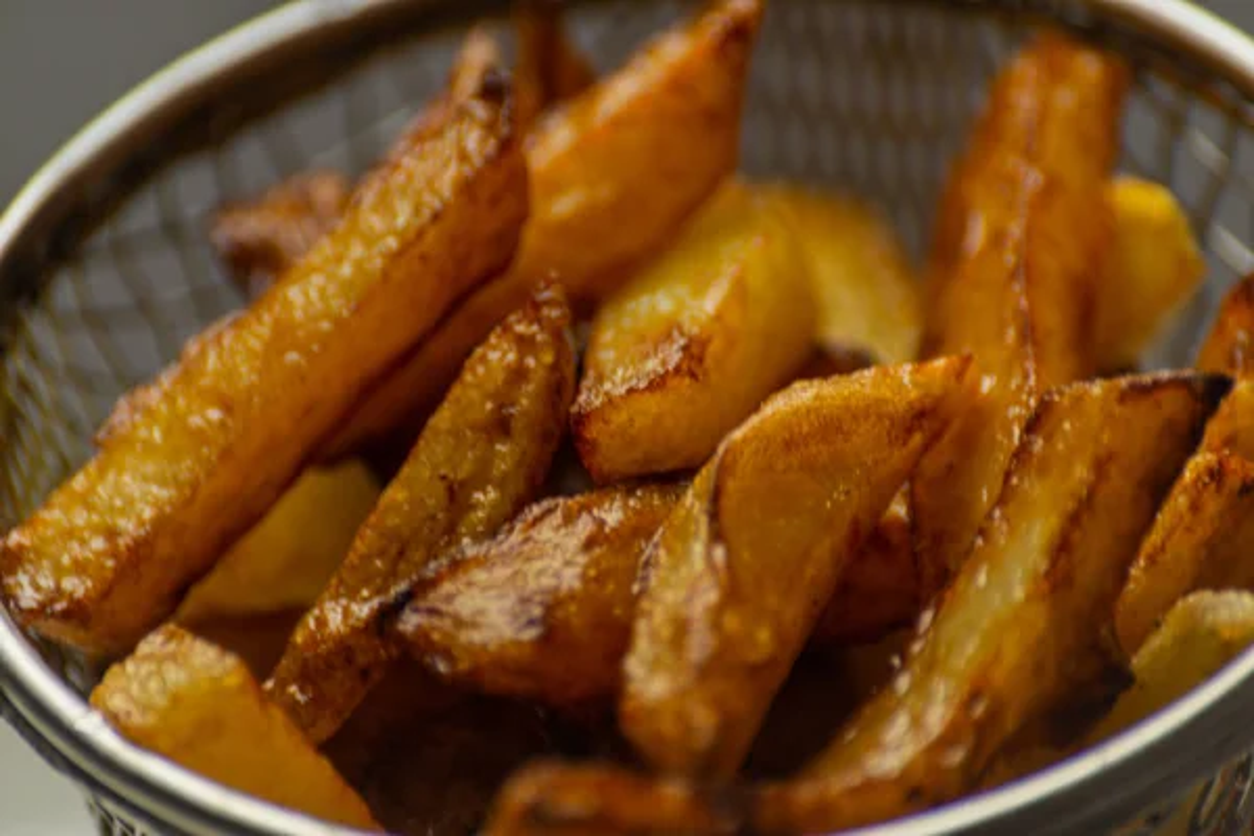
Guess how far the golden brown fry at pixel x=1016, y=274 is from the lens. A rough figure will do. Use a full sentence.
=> The golden brown fry at pixel x=1016, y=274 sits 0.24 m from the camera.
